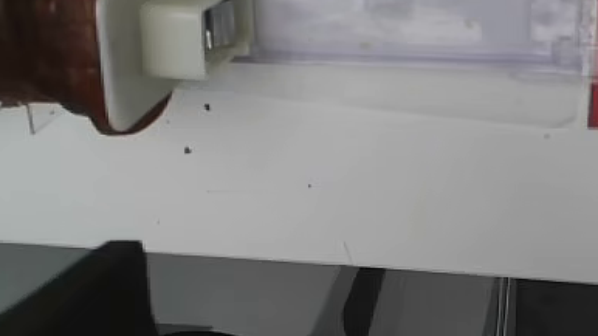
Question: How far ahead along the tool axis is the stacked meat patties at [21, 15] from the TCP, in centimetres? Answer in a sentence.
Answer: The remaining forward travel before the fingers are even with the stacked meat patties at [21, 15] is 8.1 cm.

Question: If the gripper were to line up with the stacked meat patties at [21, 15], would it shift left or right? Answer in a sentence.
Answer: To line up with the stacked meat patties at [21, 15], the gripper must shift left.

